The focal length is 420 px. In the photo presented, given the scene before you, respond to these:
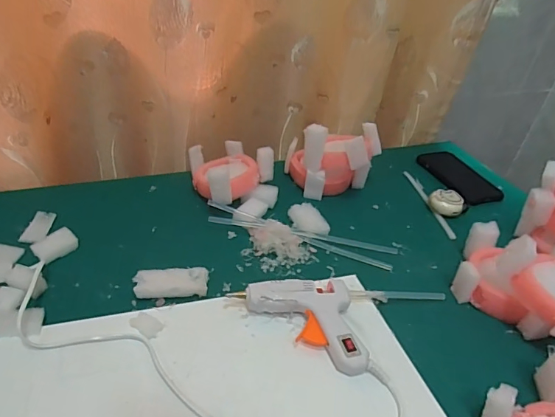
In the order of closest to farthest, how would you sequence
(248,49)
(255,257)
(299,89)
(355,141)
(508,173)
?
(255,257) → (355,141) → (248,49) → (299,89) → (508,173)

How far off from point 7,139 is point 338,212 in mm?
510

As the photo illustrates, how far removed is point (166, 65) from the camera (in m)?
0.672

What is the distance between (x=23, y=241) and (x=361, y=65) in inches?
23.62

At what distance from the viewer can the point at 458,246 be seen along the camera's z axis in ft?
2.099

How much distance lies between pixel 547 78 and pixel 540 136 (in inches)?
5.91

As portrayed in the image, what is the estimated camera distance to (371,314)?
504mm

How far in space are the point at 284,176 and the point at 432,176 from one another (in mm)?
268

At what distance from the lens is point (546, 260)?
0.546 m

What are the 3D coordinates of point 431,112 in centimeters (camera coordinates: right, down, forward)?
(30.6, -19.2, 87.4)

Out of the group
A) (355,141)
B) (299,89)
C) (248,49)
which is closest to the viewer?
(355,141)

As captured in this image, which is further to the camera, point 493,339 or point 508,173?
point 508,173

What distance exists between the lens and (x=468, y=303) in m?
0.550

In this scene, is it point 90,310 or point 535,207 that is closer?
point 90,310

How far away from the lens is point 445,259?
613 millimetres

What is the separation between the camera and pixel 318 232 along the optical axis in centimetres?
61.6

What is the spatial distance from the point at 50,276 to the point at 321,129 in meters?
0.426

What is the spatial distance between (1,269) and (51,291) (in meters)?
0.071

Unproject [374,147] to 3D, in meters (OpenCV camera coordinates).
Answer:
(0.156, -0.099, 0.700)

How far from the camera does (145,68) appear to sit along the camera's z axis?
0.677m

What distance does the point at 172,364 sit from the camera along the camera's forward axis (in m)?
0.421

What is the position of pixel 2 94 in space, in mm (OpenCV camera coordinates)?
(-371, -153, 541)

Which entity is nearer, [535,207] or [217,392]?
[217,392]
